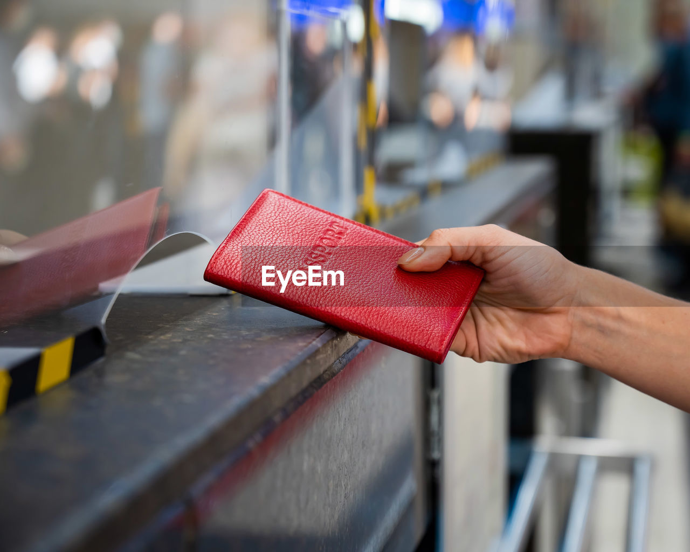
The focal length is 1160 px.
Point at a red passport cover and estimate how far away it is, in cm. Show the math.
Pixel: (363, 278)
Opposite edges: (228, 235), (462, 318)
Size in the image = sqrt((462 - 228)^2 + (318 - 235)^2) = 248 px
Actual size ≈ 13.2 cm
Distance from the camera = focal length * actual size / size in the image = 1160 * 13.2 / 248 = 61.7 cm
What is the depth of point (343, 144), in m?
0.904
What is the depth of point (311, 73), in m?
0.833
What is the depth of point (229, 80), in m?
0.742
